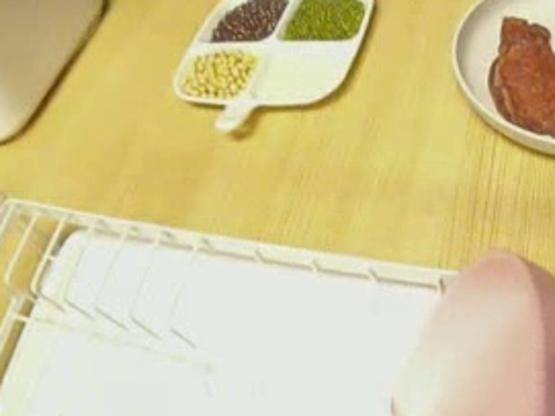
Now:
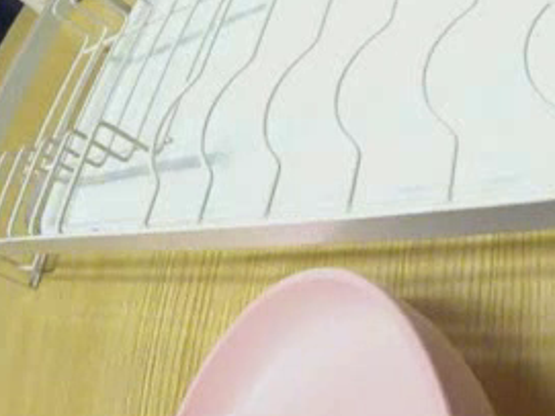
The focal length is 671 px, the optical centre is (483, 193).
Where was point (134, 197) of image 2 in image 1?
out of view
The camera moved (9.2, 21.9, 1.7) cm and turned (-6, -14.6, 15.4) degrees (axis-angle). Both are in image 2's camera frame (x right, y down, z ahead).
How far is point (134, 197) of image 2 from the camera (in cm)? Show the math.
Same point in image 1: out of view, so can't triangulate
Depth by eye ≈ 34.7 cm
